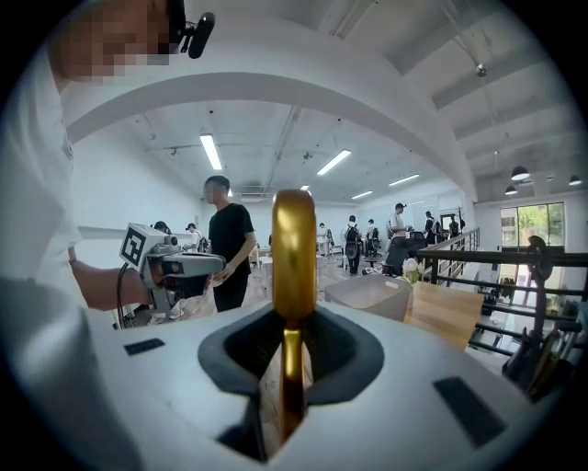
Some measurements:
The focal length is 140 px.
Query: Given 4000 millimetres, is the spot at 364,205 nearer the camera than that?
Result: no
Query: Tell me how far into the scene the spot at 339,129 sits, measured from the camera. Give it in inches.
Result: 104.9 inches, roughly.
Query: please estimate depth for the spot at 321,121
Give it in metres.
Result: Somewhere near 2.439 metres.
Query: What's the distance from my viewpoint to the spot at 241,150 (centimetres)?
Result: Looks like 300.6 centimetres.
